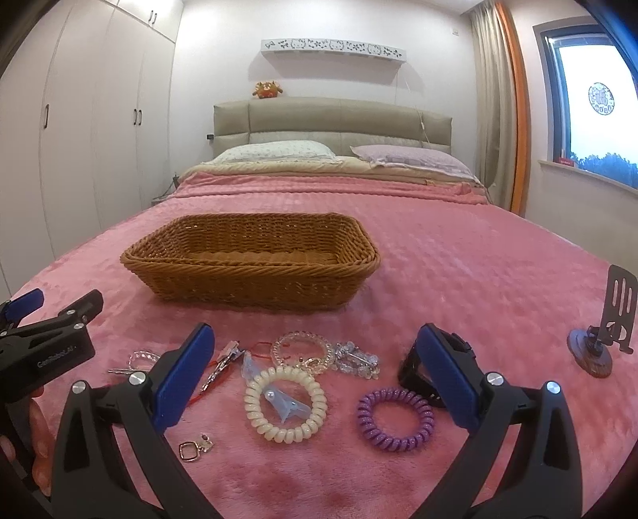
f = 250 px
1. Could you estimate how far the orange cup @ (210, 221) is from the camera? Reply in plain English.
I can't answer that: there isn't an orange cup in the photo.
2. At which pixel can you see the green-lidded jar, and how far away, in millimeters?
No green-lidded jar in view, so I can't say.
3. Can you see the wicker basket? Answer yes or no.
Yes.
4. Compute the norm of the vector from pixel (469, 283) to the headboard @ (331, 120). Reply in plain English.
I'd say 1621mm.
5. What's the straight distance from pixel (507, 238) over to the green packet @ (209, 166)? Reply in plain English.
I can't spot any green packet.
